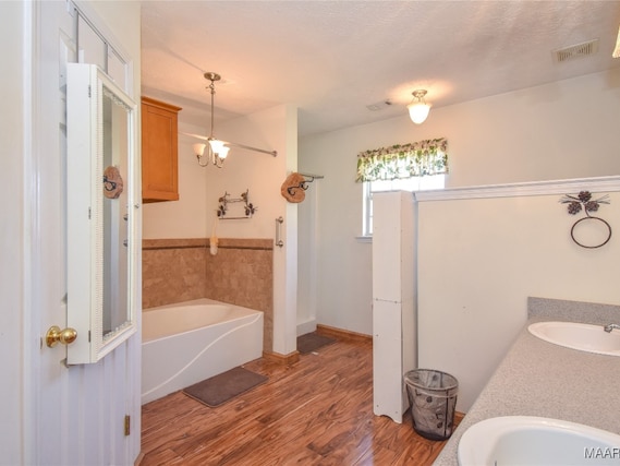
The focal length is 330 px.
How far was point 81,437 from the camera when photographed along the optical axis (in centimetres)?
123

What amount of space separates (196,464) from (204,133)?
3.52 metres

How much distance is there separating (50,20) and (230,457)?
219cm

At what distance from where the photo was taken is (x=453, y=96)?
10.2ft

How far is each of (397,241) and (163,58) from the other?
2149 millimetres

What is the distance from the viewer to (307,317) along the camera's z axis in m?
4.36

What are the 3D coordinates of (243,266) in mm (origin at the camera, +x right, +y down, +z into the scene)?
(-743, 377, 3641)

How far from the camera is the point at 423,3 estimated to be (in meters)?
1.84

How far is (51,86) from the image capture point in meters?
1.06

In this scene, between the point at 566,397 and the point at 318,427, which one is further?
the point at 318,427

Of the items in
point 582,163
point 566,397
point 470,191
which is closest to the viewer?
point 566,397

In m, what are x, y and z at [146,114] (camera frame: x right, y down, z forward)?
(-1.26, -0.91, 2.50)

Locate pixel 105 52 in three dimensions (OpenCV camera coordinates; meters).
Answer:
(-0.91, -0.79, 1.44)

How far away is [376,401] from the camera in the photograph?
235cm

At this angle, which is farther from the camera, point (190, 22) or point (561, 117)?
point (561, 117)

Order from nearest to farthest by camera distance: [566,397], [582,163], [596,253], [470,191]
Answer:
[566,397], [596,253], [470,191], [582,163]

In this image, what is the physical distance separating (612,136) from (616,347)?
1.84 metres

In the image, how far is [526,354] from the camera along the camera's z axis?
1390mm

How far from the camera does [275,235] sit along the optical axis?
10.9 ft

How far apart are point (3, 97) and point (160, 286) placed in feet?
9.95

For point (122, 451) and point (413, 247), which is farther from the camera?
point (413, 247)

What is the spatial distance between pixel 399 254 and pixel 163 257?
271 cm

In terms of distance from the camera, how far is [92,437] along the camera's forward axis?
1.30 m
